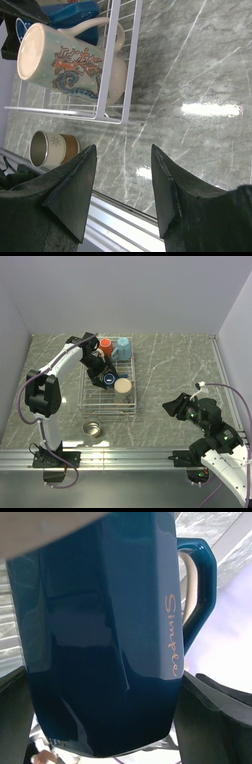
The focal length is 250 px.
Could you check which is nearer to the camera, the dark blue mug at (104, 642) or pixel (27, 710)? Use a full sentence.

For the dark blue mug at (104, 642) versus pixel (27, 710), closer to the camera is the dark blue mug at (104, 642).

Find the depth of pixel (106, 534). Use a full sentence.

From the lens, pixel (106, 534) is about 8.8 cm away.

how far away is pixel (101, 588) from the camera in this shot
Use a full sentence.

The distance between the camera and pixel (101, 588) comes out to 9.0 cm.

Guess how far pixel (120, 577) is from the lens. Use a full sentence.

Pixel (120, 577) is at a depth of 9.1 cm.

